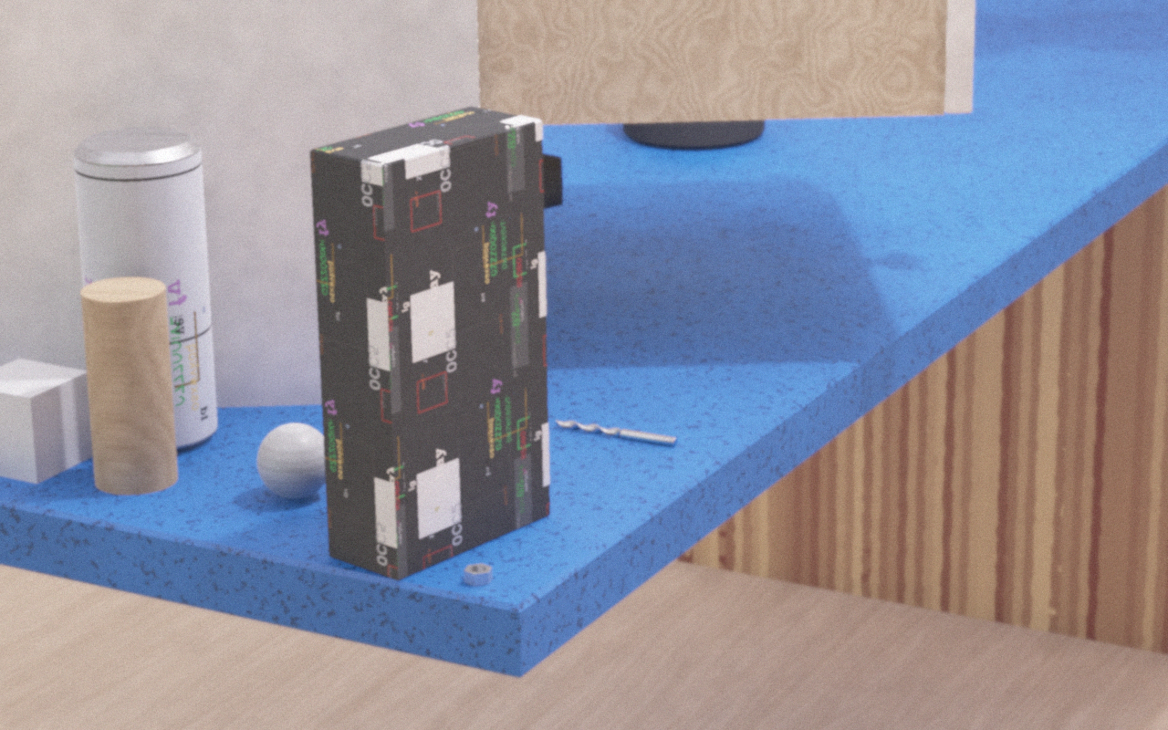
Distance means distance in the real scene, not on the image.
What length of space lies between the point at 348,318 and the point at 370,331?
12 millimetres

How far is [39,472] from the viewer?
1.194m

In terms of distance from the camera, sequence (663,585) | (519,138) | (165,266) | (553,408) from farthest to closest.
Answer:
(663,585) > (553,408) > (165,266) > (519,138)

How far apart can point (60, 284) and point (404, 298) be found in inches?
10.25

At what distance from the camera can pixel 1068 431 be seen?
2.445 m

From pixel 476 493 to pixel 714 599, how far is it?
1.496m

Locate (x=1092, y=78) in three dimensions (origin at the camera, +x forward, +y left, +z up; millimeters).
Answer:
(1872, -334, 188)

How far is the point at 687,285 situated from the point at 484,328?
364mm

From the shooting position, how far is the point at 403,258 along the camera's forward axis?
1.054 meters

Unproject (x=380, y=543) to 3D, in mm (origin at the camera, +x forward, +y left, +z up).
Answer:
(1089, 77, -68)

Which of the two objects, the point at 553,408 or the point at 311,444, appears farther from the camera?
the point at 553,408

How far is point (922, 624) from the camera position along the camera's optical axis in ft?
8.300

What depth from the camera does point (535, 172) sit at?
1101mm

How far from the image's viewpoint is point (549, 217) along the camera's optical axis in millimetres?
1572

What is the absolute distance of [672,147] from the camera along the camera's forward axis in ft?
5.596

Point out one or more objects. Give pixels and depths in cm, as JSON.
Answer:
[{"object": "box", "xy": [432, 337], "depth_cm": 107.5}, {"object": "cube", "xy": [42, 420], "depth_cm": 119.1}]

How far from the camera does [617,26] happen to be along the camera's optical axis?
1.262m

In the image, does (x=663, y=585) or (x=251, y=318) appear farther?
(x=663, y=585)
